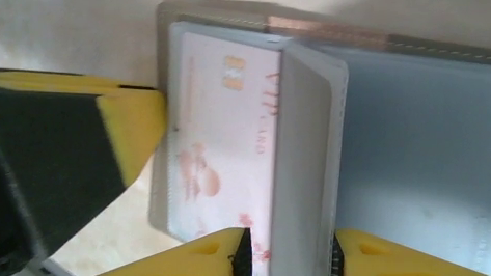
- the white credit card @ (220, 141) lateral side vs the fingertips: Left.
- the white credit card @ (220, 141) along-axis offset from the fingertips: 6 cm.
